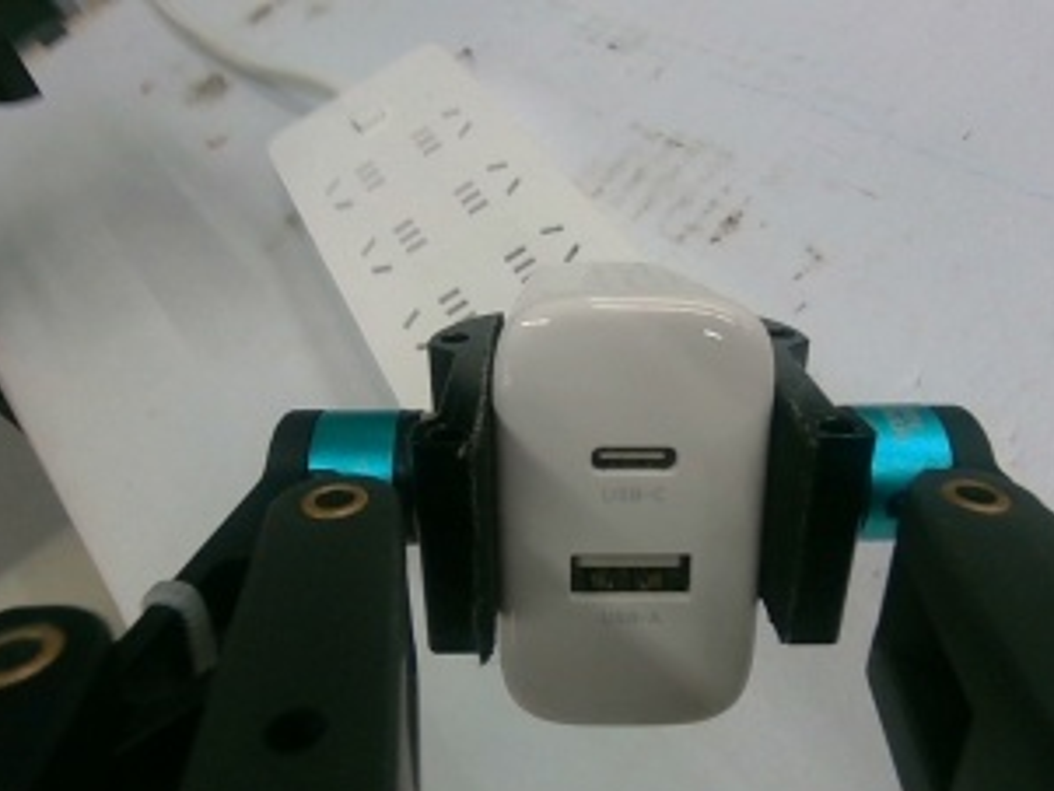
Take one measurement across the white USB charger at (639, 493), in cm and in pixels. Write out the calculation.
Actual size ≈ 3.2 cm
Edges: (502, 493), (761, 493)
Size in the image = 761 - 502 = 259 px
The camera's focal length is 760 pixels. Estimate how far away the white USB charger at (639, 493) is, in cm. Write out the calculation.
Distance = focal length · actual size / size in the image = 760 · 3.2 / 259 = 9.4 cm
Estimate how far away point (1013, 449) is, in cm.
19.9
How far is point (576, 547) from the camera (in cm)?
9.7
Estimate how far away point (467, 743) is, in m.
0.200
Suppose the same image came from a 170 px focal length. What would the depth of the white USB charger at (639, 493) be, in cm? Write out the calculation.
Distance = focal length · actual size / size in the image = 170 · 3.2 / 259 = 2.1 cm
